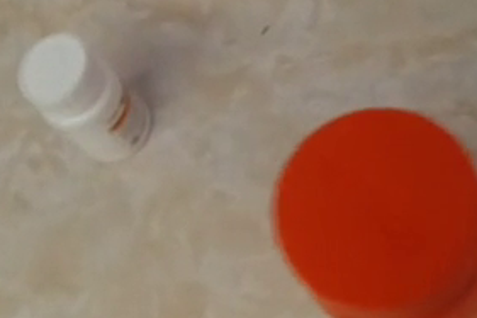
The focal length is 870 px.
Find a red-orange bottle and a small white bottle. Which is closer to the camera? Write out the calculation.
Red-orange bottle: at (382, 213), depth ≈ 20.0 cm
Small white bottle: at (77, 90), depth ≈ 31.7 cm
Depths: 20.0 < 31.7
Closer to the camera: red-orange bottle
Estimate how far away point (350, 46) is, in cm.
34.6
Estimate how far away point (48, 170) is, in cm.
37.4
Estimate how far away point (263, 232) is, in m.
0.325
